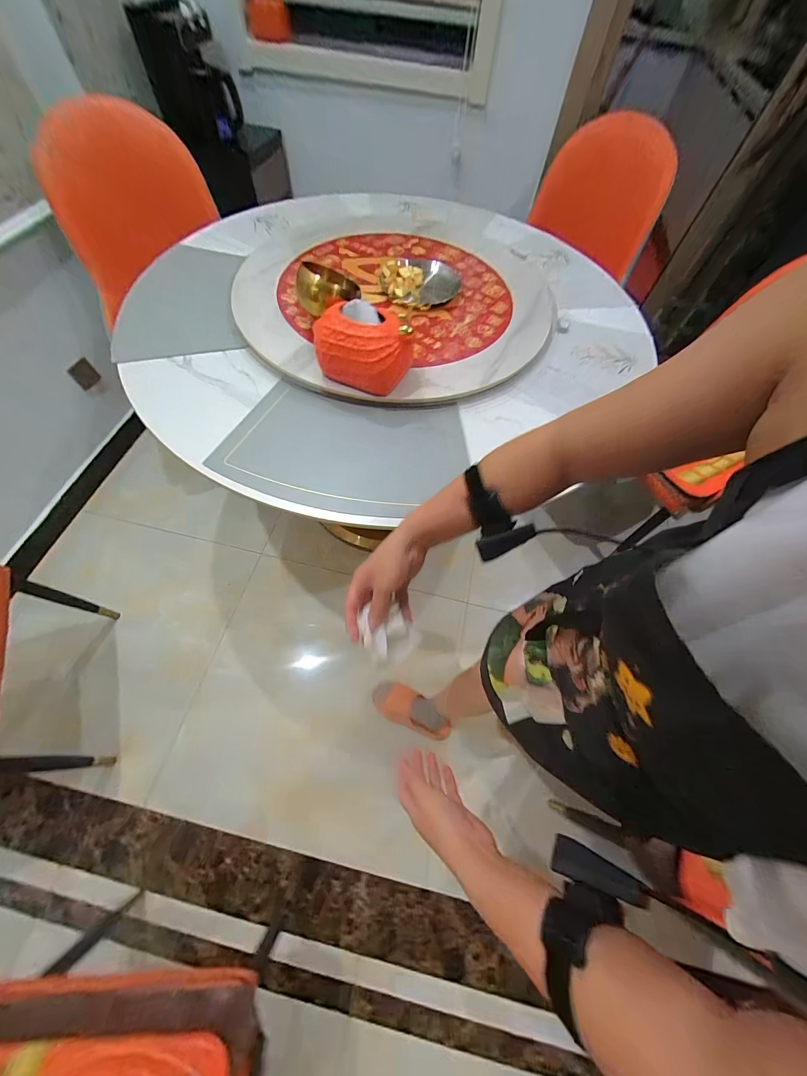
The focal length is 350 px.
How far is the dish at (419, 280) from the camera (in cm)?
88.3
